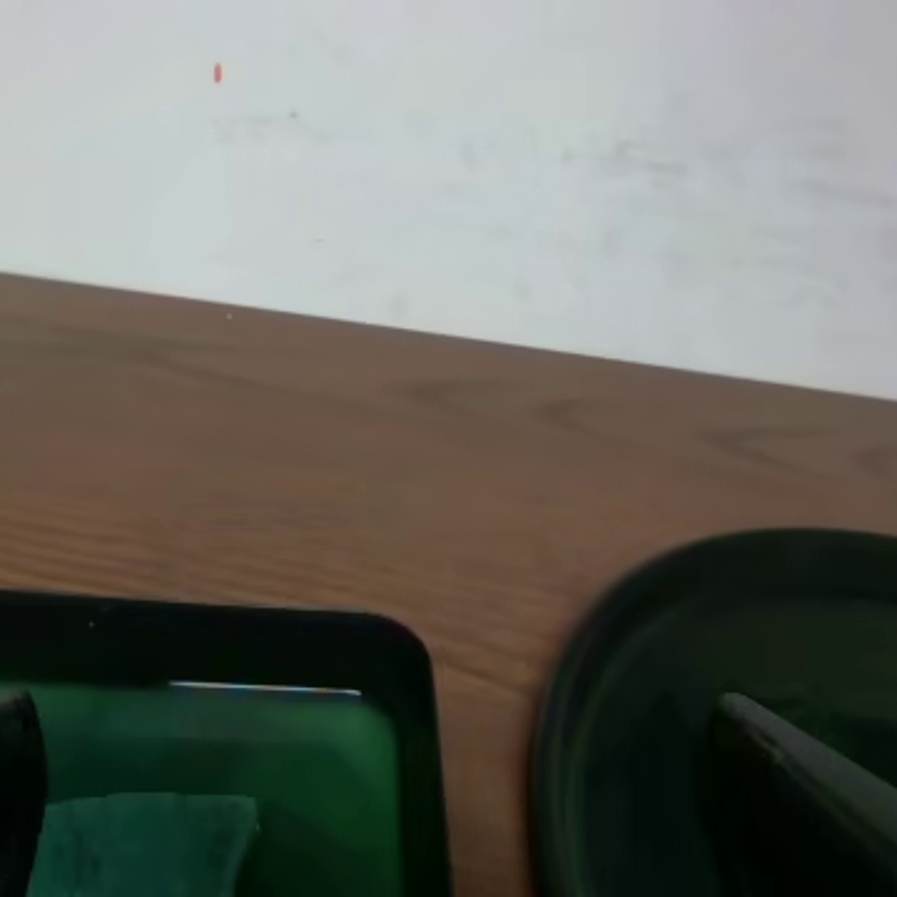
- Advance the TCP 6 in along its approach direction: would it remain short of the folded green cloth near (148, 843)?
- No
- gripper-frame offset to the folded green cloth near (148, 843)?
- Go 0.066 m to the left, 0.138 m down and 0.092 m forward.
